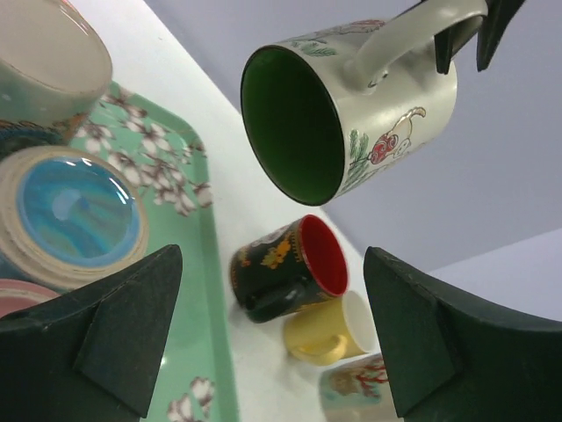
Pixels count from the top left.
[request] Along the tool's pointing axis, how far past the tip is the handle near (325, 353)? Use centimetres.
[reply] Roughly 4.4 cm.
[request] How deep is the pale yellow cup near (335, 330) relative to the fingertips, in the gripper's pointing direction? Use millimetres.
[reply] Roughly 73 mm.
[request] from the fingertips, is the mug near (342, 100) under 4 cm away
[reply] No.
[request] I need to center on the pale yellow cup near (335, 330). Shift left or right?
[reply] Right.
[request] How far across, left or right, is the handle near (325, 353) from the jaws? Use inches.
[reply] 2.1 in to the right.
